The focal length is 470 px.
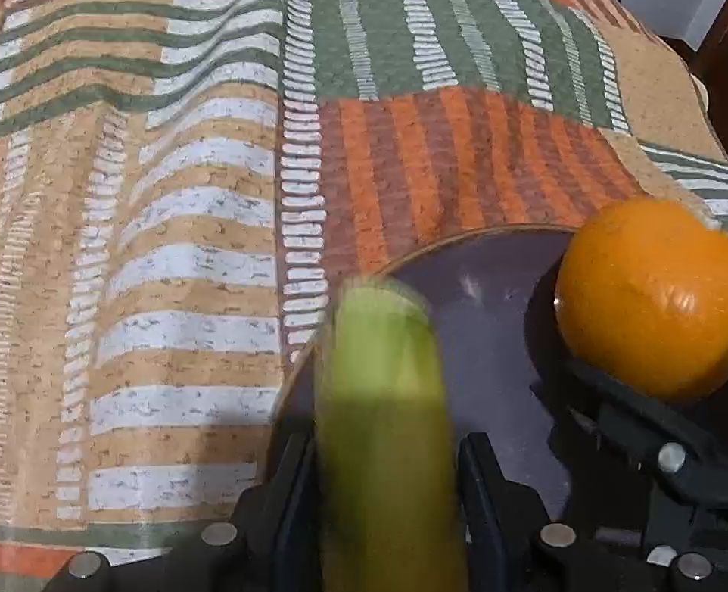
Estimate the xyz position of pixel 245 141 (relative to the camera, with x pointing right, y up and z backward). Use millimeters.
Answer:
(-49, 64, -180)

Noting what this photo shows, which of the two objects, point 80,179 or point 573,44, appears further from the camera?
point 573,44

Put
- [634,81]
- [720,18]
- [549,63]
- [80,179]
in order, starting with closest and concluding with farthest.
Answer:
[80,179], [549,63], [634,81], [720,18]

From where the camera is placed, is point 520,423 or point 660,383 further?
point 520,423

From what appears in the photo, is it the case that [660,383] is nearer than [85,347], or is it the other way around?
[660,383]

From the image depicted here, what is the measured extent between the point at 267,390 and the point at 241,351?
1.5 centimetres

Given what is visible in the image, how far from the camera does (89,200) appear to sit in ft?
0.58

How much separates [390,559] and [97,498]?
95 millimetres

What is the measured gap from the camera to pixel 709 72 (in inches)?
55.56

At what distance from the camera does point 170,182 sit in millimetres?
168

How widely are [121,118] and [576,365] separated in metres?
0.22

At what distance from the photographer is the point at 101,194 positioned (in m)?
0.18

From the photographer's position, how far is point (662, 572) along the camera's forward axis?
61mm

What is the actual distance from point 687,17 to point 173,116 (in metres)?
2.19

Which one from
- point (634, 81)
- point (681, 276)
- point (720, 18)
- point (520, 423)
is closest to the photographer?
point (681, 276)

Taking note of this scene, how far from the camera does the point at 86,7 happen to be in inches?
7.94

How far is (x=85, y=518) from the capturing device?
0.12 metres

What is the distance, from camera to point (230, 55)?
0.655 feet

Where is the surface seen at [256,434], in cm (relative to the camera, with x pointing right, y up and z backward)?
(-3.4, -4.3, -14.0)

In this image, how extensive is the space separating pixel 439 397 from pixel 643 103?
0.949 ft

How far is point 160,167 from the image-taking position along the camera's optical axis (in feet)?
0.58

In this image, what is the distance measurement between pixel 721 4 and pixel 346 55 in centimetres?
206.7

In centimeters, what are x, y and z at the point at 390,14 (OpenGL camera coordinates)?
(1.3, 16.6, -23.8)
